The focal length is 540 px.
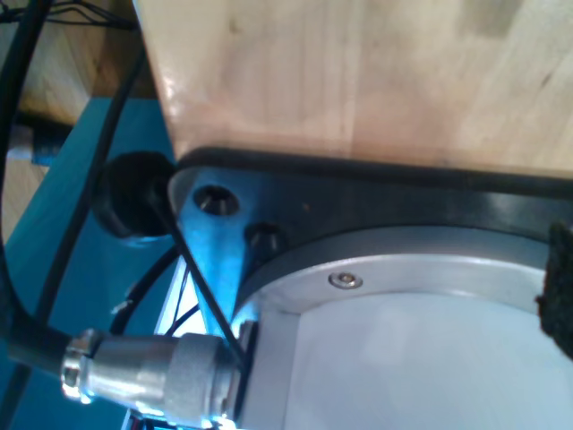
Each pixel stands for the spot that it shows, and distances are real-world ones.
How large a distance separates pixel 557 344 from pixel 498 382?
0.019 meters

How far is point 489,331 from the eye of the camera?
12.6 centimetres

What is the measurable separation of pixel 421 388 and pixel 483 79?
0.211 ft

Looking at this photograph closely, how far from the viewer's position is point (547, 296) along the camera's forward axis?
0.425 ft

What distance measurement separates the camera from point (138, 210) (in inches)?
5.42

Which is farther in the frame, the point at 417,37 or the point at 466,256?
the point at 466,256

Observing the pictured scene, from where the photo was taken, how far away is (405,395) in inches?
4.60

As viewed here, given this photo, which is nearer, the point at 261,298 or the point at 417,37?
the point at 417,37

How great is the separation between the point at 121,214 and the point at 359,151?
0.061 metres

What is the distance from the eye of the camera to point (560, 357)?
0.421ft

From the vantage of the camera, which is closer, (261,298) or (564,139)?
(564,139)

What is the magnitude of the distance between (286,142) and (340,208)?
0.065 ft

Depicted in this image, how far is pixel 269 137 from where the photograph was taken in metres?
0.118

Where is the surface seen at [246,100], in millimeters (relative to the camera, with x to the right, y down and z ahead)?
(-8, -24, 111)

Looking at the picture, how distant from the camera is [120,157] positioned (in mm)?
139

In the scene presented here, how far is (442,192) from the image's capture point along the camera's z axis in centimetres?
11.6

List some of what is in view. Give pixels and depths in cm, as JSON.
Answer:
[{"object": "metal connector", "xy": [152, 373], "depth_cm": 14.8}]

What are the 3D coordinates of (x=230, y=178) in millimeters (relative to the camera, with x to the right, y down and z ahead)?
(-12, -9, 123)
